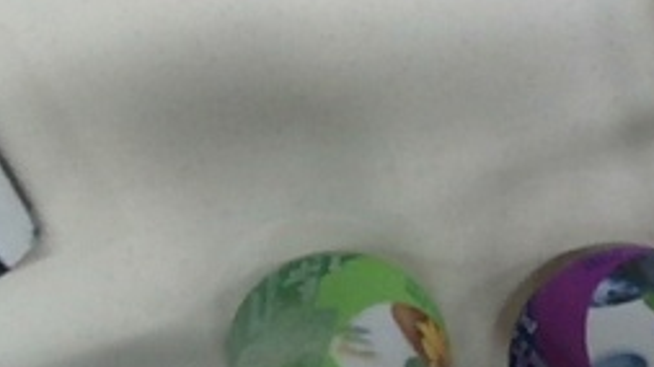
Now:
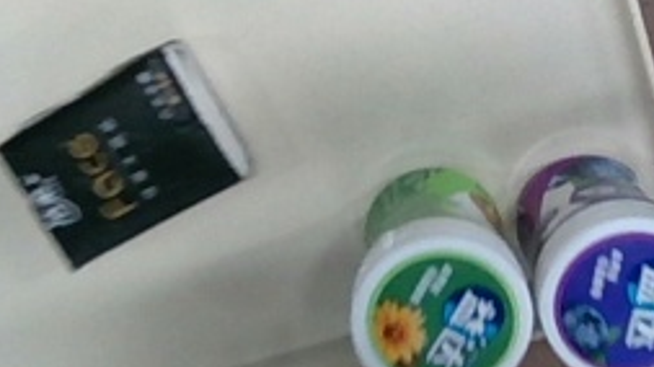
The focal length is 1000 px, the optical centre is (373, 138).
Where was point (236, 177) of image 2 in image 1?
[1, 263]
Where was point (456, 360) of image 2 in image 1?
out of view
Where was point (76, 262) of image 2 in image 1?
out of view
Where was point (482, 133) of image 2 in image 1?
[422, 197]
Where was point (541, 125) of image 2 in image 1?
[520, 187]
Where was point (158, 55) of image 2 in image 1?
out of view
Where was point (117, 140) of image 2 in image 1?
out of view
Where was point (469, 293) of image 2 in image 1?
out of view
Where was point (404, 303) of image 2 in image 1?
out of view
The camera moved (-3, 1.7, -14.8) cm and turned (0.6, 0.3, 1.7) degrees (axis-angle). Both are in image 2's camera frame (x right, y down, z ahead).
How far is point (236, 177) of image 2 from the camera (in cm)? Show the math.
In image 1: (1, 263)
Lens distortion: small
With the camera's turn undone = (1, 263) rotated by (-0.6, -0.3, -1.7) degrees = (-1, 285)
Parallax in x = -1 - 236 = -237 px
Pixels from centre = -1 - 373 = -374 px
Depth = (focal length * move right - pixels from centre * move ahead) / parallax = (1000 * (-3) - (-374) * (-14.8)) / (-237) = (-3000 - 5535.2) / (-237) = -8535.2 / (-237) = 36.0 cm
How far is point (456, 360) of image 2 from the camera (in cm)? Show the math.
In image 1: out of view, so can't triangulate
Depth by eye ~ 30.6 cm
